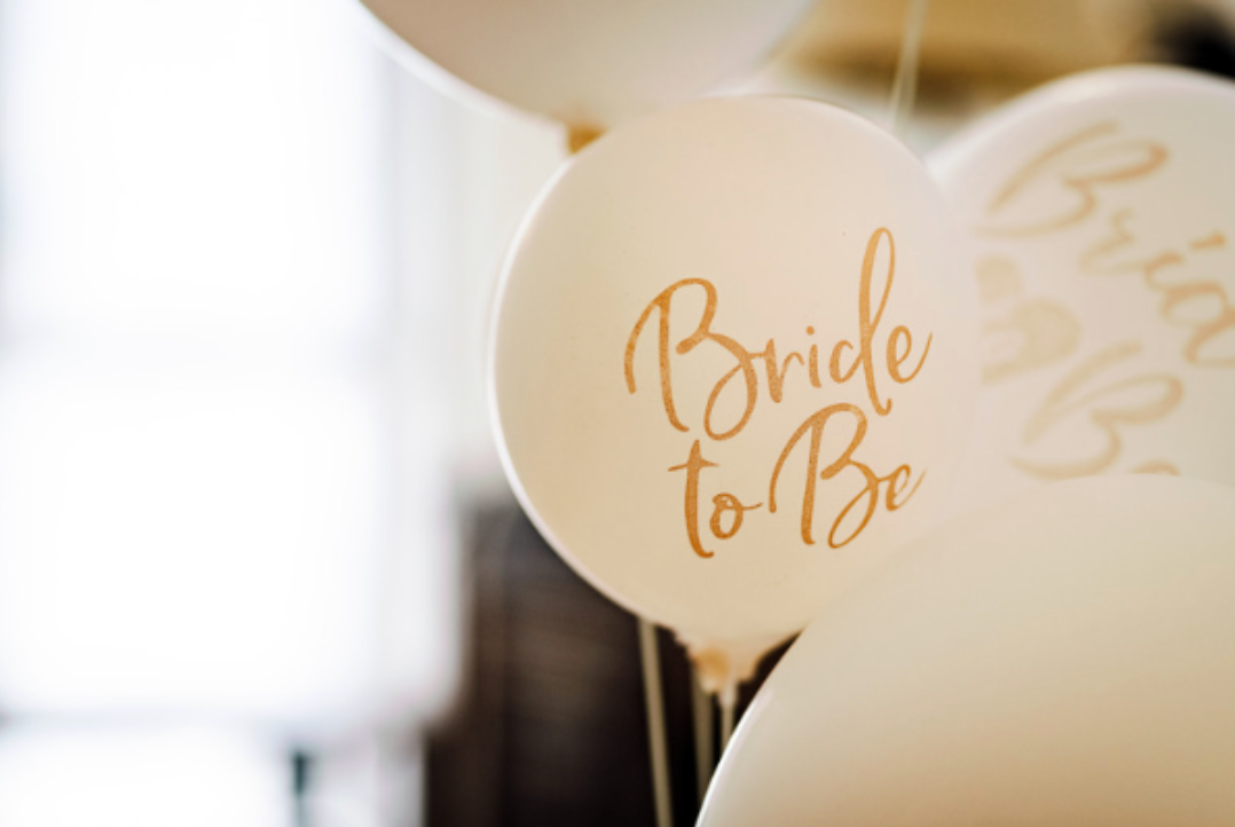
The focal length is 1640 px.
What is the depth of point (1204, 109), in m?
0.948
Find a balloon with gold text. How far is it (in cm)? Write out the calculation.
Location: (733, 364)
Edges: (703, 675), (783, 102)
Size in pixels = √((783 − 703)² + (675 − 102)²) = 579 px
Actual size ≈ 29.0 cm
Distance from the camera = focal length × actual size ÷ size in pixels = 1640 × 29.0 ÷ 579 = 82.1 cm
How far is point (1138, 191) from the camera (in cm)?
96.3
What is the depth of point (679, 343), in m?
0.804
